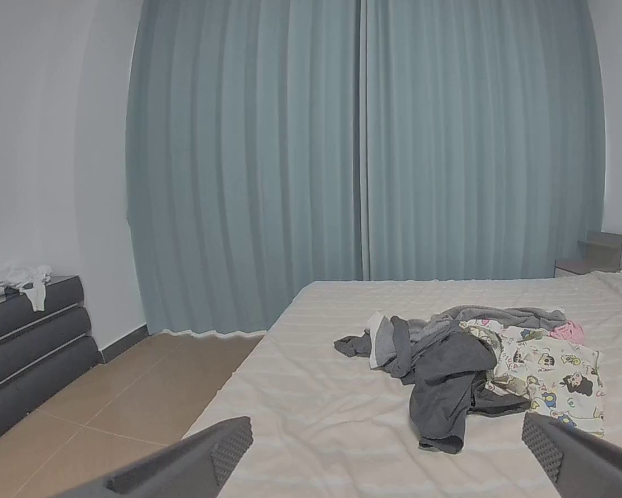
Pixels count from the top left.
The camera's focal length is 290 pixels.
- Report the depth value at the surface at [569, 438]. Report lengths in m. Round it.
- Approximately 0.05 m
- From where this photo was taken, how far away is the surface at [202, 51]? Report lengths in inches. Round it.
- Approximately 68 in
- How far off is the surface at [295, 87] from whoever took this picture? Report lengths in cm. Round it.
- Approximately 164 cm
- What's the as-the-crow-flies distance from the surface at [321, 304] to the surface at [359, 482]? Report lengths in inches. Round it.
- Approximately 33 in
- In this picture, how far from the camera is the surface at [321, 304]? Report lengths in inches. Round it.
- Approximately 46 in
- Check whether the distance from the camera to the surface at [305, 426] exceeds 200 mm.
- Yes
